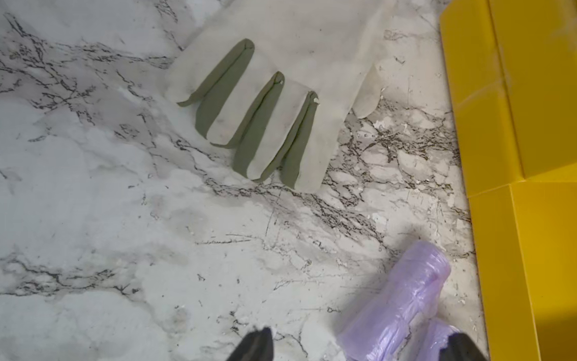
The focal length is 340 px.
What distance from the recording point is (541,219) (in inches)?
12.63

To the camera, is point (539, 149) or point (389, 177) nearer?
point (539, 149)

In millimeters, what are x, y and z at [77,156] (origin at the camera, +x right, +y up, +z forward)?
(-146, 18, 277)

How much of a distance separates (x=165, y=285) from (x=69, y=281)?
0.188 feet

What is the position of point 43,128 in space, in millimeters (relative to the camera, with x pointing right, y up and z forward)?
(-169, 36, 278)

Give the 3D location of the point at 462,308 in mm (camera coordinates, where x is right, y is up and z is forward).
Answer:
(159, -110, 297)

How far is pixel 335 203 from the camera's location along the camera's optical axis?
29.8cm

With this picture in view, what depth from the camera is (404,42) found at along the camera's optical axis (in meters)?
0.35

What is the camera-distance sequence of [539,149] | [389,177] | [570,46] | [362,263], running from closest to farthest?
1. [570,46]
2. [539,149]
3. [362,263]
4. [389,177]

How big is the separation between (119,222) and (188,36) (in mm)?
152

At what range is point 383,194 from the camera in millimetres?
307

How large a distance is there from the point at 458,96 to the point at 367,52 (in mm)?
105

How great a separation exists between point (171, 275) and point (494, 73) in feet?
0.99

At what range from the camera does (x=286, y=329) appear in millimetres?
273

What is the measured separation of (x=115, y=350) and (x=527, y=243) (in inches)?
14.05

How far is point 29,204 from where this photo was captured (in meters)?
0.27

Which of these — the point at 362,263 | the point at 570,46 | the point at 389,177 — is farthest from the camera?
the point at 389,177

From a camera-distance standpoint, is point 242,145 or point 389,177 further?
point 389,177

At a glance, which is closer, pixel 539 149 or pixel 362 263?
pixel 539 149

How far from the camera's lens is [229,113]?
11.42 inches

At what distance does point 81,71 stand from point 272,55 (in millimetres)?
145

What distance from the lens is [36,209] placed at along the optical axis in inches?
10.51

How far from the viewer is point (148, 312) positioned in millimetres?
263
